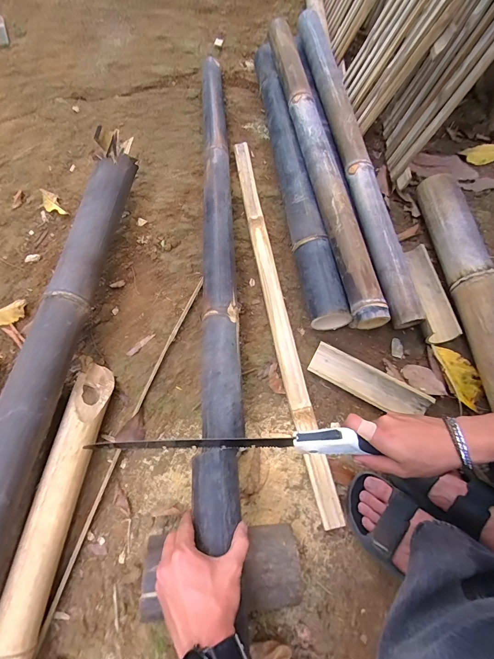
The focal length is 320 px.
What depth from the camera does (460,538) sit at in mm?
425

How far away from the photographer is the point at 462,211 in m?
0.705

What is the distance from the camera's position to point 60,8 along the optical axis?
1207 millimetres

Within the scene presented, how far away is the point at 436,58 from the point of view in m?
0.584

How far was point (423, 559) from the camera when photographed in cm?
35.4

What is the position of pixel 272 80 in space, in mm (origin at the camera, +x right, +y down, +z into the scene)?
(70, -673, 877)

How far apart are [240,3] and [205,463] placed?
1.584 m

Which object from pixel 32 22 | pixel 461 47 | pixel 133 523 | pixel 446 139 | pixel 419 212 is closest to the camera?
pixel 133 523

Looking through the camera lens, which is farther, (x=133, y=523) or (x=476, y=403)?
(x=476, y=403)

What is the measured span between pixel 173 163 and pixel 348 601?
99.8cm

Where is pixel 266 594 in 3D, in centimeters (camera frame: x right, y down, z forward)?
(2.6, 34.8, 42.5)

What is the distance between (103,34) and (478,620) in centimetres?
163.8

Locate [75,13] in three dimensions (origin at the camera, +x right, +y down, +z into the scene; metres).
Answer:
(-0.625, -1.153, 1.182)

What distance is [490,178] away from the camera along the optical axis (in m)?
0.844

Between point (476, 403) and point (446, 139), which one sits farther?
point (446, 139)

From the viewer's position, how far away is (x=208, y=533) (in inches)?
15.28

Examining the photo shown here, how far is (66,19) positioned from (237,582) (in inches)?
68.22

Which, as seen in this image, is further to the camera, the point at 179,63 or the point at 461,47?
the point at 179,63

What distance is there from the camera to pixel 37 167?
2.800ft

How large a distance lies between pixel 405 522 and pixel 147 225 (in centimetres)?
76.2

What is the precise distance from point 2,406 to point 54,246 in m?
0.416

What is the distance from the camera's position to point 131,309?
2.215 ft

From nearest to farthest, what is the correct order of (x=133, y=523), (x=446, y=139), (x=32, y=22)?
(x=133, y=523), (x=446, y=139), (x=32, y=22)
